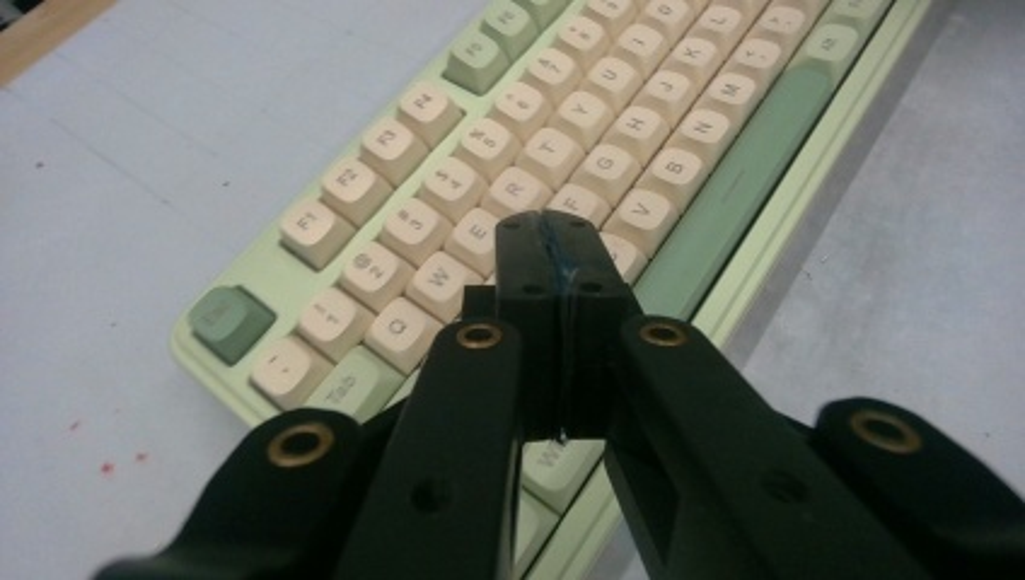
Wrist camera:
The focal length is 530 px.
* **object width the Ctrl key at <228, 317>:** 2.0 centimeters
